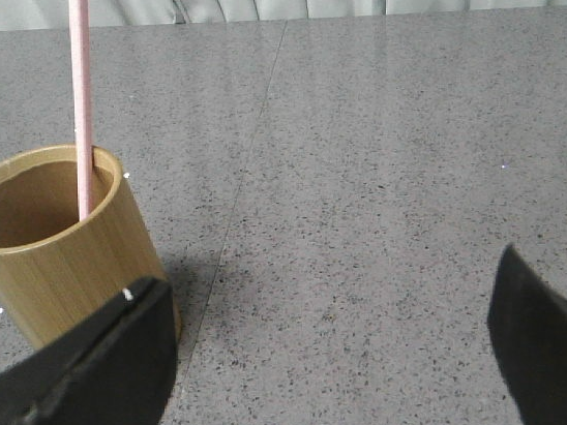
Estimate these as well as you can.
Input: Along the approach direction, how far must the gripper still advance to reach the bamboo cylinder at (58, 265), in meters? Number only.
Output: 0.10
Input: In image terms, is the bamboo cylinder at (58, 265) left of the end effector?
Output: yes
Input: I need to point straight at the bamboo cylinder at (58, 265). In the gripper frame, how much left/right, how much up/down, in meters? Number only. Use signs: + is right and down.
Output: -0.12, 0.05
